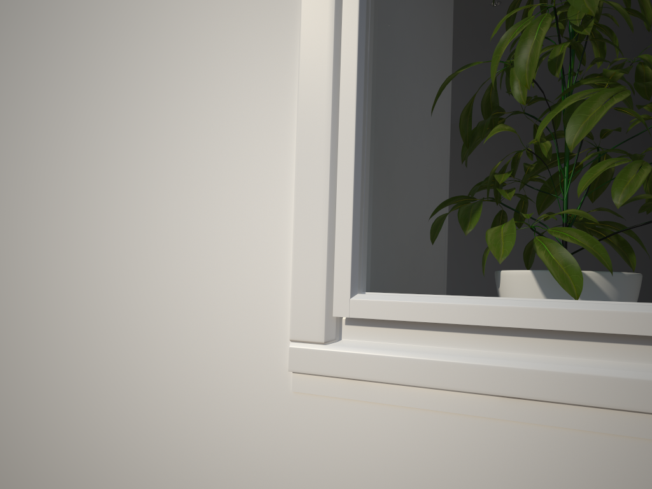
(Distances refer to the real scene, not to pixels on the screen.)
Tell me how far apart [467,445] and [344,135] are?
32 centimetres

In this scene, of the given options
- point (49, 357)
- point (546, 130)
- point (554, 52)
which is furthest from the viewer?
point (546, 130)

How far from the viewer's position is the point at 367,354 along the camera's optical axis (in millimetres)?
543

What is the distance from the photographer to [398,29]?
94 centimetres

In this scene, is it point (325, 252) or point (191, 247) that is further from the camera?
point (191, 247)

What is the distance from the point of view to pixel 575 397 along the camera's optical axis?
459 millimetres

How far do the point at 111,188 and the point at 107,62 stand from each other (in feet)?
0.55

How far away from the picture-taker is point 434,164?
1.14 m

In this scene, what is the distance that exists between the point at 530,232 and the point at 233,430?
5087mm

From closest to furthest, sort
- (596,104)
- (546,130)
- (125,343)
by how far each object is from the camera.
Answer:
1. (596,104)
2. (125,343)
3. (546,130)

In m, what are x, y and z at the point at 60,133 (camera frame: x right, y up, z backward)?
(-0.36, 0.18, -0.77)

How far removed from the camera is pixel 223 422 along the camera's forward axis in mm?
625

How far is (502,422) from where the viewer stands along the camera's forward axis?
19.3 inches

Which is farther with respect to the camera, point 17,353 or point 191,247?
point 17,353

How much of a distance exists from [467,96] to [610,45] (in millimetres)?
1281

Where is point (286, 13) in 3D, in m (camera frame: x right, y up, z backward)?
(-0.04, 0.27, -0.61)

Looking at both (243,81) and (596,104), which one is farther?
(243,81)

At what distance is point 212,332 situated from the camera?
637 millimetres

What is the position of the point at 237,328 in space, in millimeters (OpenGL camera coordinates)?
(-98, -68, -622)

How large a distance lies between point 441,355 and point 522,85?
0.96 ft

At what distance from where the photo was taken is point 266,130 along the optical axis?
615mm

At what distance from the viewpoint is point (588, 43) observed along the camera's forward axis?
3.74 metres

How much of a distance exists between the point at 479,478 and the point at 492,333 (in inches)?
5.0
